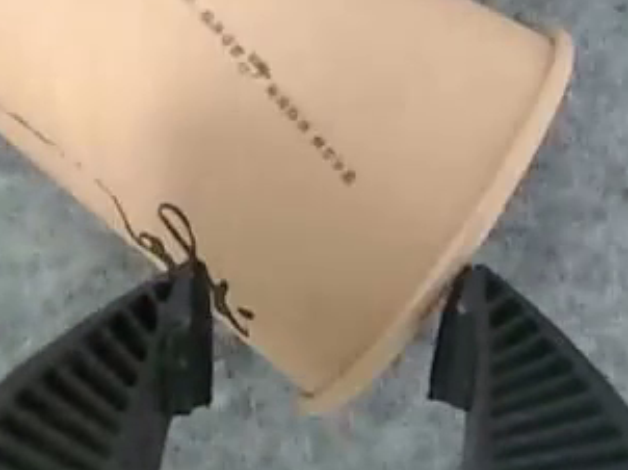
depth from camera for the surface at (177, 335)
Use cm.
approx. 12.1 cm
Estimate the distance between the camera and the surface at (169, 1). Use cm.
approx. 13.8 cm
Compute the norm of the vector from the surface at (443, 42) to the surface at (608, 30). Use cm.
approx. 7.8 cm
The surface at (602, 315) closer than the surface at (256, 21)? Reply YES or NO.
NO
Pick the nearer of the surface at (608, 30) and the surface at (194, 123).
the surface at (194, 123)
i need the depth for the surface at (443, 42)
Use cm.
approx. 13.8 cm
